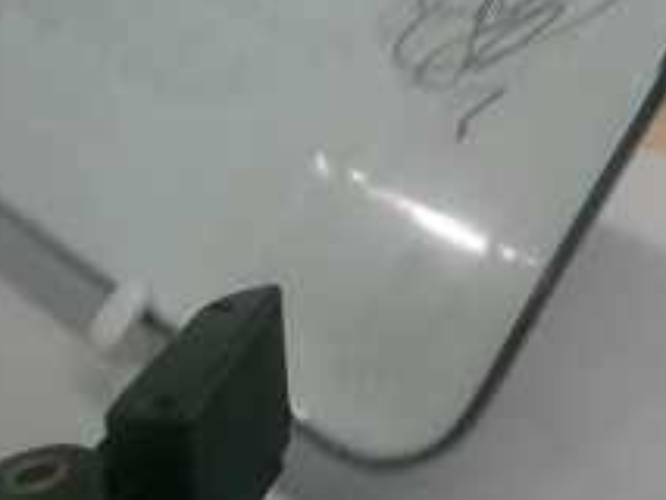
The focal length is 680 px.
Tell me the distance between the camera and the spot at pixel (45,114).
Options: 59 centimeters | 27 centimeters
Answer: 27 centimeters
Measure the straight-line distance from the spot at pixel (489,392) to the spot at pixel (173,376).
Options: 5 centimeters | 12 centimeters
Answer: 12 centimeters
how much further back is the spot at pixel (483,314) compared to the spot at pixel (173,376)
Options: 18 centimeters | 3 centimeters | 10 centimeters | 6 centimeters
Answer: 10 centimeters
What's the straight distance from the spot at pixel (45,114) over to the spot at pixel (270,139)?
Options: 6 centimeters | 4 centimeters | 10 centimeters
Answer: 10 centimeters
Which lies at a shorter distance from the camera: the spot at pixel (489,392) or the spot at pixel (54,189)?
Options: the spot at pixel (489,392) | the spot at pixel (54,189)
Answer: the spot at pixel (489,392)
